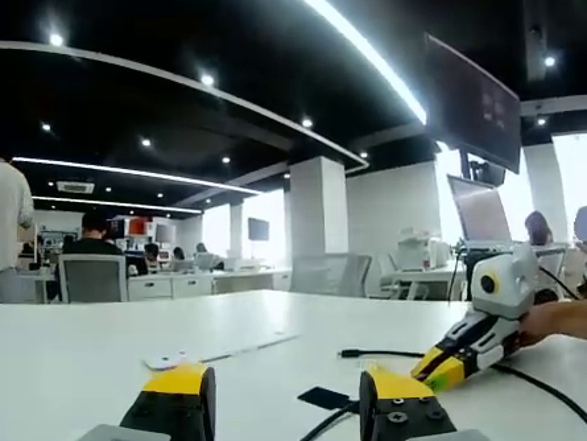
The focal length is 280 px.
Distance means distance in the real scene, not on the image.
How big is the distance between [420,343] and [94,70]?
11.147ft

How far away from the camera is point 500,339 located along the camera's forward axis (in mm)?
216

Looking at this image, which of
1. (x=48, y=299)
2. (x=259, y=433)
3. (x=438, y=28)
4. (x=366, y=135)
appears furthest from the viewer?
(x=366, y=135)

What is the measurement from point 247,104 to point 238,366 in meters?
2.961

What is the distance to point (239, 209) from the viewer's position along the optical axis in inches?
230.33

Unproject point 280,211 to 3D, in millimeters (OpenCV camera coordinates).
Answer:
(-267, -175, 5714)

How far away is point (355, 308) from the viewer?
74.6 centimetres

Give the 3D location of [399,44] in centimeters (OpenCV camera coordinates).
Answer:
(102.0, -170.4, 215.6)

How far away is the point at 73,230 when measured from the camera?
4954 mm

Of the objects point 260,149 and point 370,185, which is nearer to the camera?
point 260,149

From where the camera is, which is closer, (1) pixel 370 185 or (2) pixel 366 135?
(2) pixel 366 135

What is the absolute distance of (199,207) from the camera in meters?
5.751

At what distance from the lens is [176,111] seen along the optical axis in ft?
10.445

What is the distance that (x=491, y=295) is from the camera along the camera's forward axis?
0.813ft

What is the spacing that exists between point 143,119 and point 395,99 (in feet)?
10.917

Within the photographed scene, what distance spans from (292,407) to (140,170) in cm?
539.8

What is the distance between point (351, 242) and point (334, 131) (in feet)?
6.737

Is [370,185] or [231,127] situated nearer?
[231,127]

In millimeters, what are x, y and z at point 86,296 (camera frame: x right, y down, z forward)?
(-1218, 428, 1264)

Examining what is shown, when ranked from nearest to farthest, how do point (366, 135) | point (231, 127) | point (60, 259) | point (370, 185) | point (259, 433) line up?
point (259, 433) → point (60, 259) → point (231, 127) → point (366, 135) → point (370, 185)

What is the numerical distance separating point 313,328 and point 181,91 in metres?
3.115

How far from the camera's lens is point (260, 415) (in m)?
0.211

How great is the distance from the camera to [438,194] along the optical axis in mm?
4144
